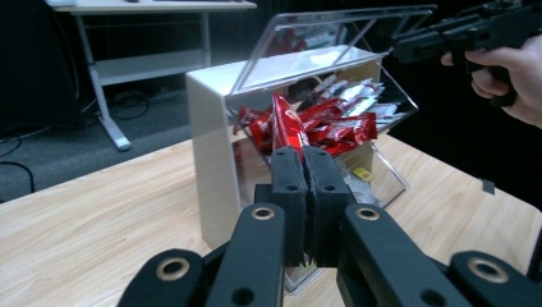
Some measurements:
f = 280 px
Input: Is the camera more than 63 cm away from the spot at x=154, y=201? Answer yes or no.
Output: No
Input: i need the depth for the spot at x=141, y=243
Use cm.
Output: 39.4 cm
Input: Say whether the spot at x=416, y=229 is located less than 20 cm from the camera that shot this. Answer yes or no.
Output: No
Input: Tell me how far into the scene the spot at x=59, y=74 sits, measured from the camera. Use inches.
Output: 52.9 in
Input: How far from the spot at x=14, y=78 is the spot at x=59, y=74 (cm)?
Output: 21.3 cm
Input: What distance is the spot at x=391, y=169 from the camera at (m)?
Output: 0.434 m
